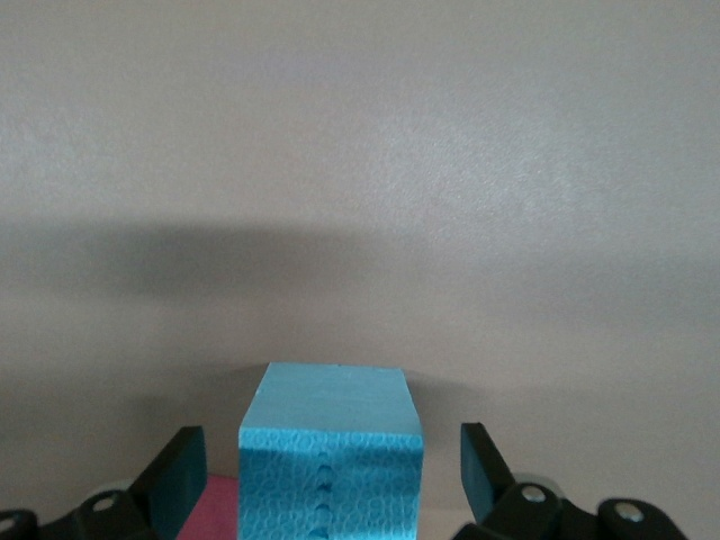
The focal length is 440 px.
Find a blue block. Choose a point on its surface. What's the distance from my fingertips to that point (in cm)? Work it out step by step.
Where the fingertips would meet: pixel (334, 430), depth ≈ 16.4 cm
Blue block: pixel (331, 433), depth ≈ 13.5 cm
Forward = object depth - fingertip depth = 13.5 - 16.4 = -2.9 cm
Right of the fingertips ≈ 0.1 cm
Down from the fingertips ≈ -0.9 cm
Total distance = sqrt(forward^2 + right^2 + down^2) = sqrt((-2.9)^2 + 0.1^2 + (-0.9)^2) = 3.0 cm
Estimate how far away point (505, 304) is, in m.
0.191
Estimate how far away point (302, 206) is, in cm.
18.3
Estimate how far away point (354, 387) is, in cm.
17.2
